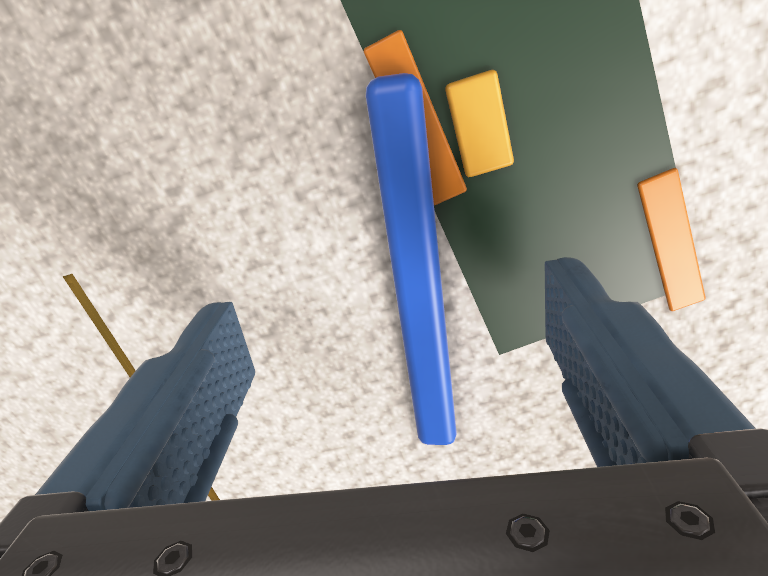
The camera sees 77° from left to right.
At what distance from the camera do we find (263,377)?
19.0 cm

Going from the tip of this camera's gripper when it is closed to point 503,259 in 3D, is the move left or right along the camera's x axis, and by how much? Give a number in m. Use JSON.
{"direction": "right", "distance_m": 0.038}

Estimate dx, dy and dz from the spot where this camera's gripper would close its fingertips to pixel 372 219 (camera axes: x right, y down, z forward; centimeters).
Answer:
(-0.6, -3.3, 0.6)

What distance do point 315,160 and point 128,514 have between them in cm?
11.1

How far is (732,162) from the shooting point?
148mm

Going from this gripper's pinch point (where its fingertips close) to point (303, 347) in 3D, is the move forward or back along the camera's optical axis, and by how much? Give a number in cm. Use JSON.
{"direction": "forward", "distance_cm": 3.0}

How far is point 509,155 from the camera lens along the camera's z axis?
146 millimetres

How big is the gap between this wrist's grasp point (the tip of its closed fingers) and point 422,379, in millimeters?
37

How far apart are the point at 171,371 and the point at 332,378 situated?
0.257 ft

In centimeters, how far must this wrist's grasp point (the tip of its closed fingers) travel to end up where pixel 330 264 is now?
3.1

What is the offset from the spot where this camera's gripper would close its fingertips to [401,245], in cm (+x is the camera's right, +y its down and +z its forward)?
(0.4, -2.4, 0.0)

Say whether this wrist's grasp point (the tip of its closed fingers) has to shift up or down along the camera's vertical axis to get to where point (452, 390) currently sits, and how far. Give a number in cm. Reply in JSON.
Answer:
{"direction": "down", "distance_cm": 3.0}

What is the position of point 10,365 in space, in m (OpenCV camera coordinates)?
(-0.147, 0.030, 0.191)

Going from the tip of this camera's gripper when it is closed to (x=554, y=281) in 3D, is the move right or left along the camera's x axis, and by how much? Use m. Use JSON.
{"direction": "right", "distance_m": 0.045}

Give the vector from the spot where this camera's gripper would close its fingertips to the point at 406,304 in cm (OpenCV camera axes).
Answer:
(0.6, -0.5, 1.1)

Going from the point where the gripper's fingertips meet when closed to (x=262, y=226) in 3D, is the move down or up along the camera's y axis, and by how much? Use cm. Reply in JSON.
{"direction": "up", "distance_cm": 3.1}

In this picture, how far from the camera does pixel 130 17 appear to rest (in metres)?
0.136

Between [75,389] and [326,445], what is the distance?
103mm

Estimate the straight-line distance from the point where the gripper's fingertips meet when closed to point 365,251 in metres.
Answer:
0.027

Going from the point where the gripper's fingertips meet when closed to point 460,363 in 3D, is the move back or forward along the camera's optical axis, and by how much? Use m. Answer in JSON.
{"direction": "forward", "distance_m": 0.031}
